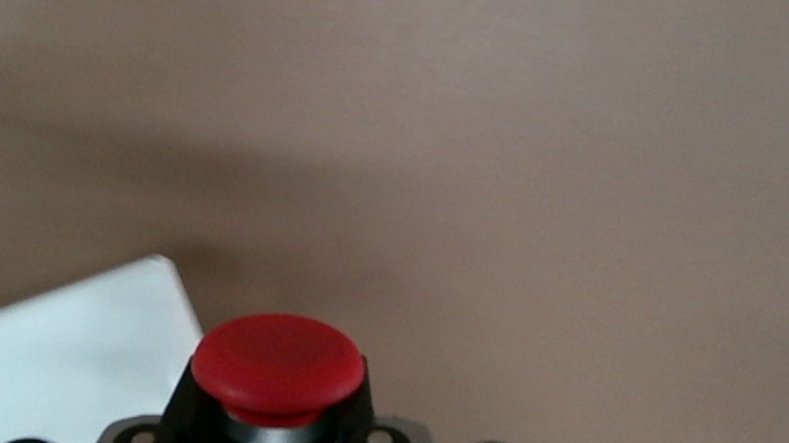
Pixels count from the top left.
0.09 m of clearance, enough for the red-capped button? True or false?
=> true
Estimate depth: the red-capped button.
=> about 0.136 m
